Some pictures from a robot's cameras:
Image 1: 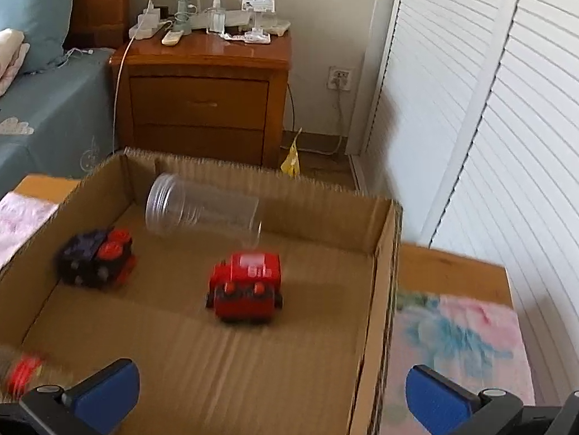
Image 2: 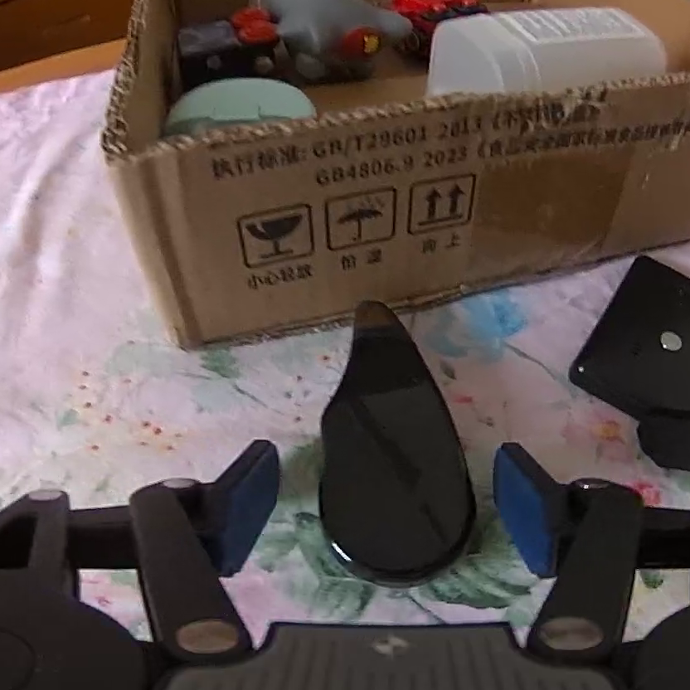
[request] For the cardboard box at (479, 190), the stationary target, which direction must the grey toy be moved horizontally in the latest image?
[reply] Right
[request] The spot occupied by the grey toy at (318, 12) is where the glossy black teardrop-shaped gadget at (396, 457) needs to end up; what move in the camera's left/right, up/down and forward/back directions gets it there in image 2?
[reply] Left: 3.3 cm, up: 16.9 cm, forward: 9.9 cm
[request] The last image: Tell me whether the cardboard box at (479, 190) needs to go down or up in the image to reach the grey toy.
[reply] Up
